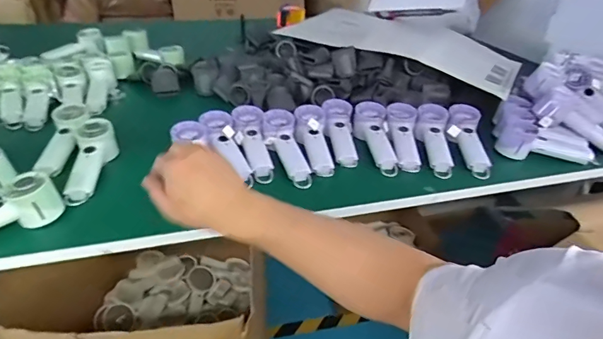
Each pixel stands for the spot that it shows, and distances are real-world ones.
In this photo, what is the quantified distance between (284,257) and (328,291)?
6.7 centimetres

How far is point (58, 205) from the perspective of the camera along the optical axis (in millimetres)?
634

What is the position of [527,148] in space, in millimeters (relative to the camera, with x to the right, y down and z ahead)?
(453, -42, 821)

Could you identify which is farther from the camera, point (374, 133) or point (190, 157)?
point (374, 133)

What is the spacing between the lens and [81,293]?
49.09 inches

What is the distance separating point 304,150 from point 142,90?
1.658 feet

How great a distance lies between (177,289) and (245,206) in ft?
3.123

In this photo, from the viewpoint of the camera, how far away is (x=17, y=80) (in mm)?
947

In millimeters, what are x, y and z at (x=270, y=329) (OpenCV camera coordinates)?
(-106, 544, 1394)

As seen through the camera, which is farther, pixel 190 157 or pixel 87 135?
pixel 87 135

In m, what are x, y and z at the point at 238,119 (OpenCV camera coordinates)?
(-0.126, -0.101, 0.823)

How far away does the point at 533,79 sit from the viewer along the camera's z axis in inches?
35.88

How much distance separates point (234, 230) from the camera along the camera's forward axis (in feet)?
1.502

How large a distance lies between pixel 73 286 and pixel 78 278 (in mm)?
24

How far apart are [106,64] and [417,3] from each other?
988mm

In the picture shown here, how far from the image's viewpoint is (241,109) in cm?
84.7

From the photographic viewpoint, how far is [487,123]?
0.966 metres

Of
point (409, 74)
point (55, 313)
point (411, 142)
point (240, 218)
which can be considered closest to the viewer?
point (240, 218)

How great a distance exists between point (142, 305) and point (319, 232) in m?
1.013

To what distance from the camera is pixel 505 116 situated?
0.837 metres

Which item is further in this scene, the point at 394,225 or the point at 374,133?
the point at 394,225

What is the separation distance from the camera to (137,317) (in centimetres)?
123.5

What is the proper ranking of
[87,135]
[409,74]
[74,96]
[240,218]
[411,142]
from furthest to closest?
[409,74]
[74,96]
[411,142]
[87,135]
[240,218]
